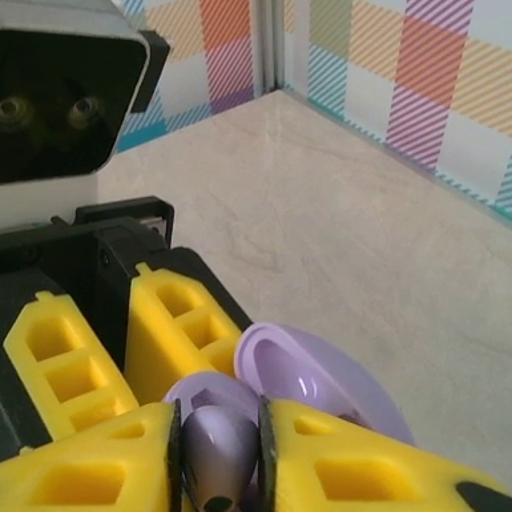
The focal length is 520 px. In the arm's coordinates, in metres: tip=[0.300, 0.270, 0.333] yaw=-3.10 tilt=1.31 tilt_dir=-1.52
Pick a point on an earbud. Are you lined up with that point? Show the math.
Earbud: pixel (221, 458)
Going straight down, the gripper lands at: (220, 430)
Gap right in the picture ≈ 0.001 m
Gap up in the picture ≈ -0.008 m
Picture right, in the arm's axes = (cos(yaw), sin(yaw)) = (cos(-3.10), sin(-3.10)) = (-0.999, -0.042)
Picture up, in the arm's axes = (-sin(yaw), cos(yaw)) = (0.042, -0.999)
Move = gap right × picture right + gap up × picture up = 0.001 × (-0.999, -0.042) + (-0.008) × (0.042, -0.999) = (-0.001, 0.008) m
Target = tip + move = (0.300, 0.270) + (-0.001, 0.008) = (0.299, 0.278) m
Length of the move = √((-0.001)² + 0.008²) = 0.008 m
Lined up (within 0.02 m)? 0.008 < 0.02, so yes
